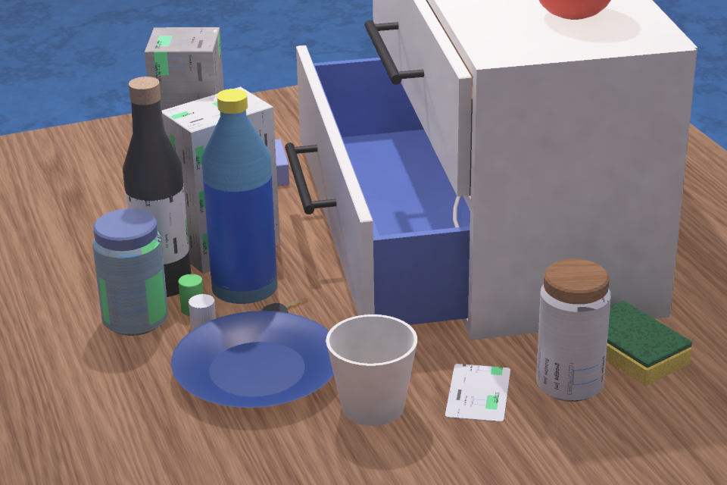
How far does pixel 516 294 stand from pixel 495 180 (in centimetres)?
13.1

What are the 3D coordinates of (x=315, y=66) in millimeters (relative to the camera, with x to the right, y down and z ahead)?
(-58, -211, 1816)

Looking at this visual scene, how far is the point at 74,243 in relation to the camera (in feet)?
5.529

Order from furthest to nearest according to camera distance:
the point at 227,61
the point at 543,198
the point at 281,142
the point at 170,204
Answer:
the point at 227,61
the point at 281,142
the point at 170,204
the point at 543,198

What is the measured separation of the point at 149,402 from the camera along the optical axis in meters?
1.425

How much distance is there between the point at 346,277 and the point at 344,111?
13.28 inches

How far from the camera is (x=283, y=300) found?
1.576m

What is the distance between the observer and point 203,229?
1.599 m

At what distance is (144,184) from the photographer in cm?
151.8

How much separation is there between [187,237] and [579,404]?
448 millimetres

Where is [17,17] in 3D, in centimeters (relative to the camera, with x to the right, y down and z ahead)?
(-108.8, -70.7, 477.4)

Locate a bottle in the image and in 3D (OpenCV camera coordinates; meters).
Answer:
(157, 179), at (-0.206, -0.063, 1.516)

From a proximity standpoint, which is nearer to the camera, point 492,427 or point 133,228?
point 492,427

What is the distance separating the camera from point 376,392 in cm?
136.0

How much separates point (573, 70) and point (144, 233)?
1.444 ft

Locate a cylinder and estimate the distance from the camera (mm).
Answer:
(188, 290), 1537 mm

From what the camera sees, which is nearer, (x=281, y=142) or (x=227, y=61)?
(x=281, y=142)

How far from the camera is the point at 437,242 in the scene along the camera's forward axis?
1467 mm

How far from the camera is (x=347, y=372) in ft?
4.440
